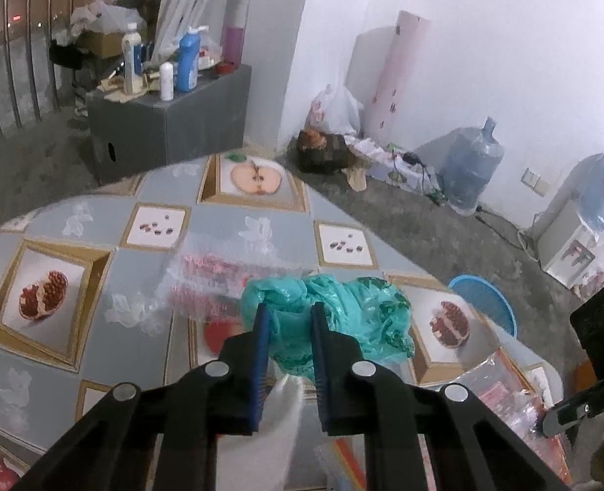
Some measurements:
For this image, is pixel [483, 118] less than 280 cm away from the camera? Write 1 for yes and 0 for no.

1

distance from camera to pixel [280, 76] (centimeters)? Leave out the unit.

110.5

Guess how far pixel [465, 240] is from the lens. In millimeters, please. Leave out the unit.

1218

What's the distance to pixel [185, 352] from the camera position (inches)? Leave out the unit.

8.6

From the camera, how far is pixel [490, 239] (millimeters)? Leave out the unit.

1272

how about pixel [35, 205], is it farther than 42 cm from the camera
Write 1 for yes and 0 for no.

1

